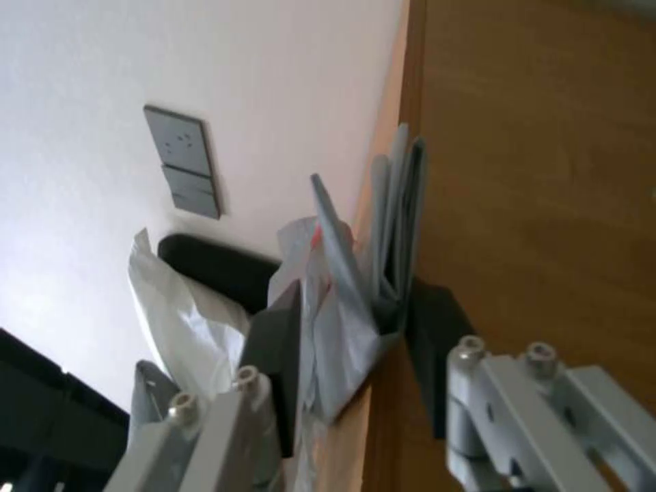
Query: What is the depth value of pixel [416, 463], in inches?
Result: 4.9
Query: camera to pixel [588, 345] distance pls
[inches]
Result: 5.9
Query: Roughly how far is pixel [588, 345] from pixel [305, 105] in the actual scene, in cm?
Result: 33.9
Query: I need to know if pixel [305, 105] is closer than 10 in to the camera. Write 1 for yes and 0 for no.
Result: 0
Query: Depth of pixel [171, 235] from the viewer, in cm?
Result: 69.4
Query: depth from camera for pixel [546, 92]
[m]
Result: 0.220
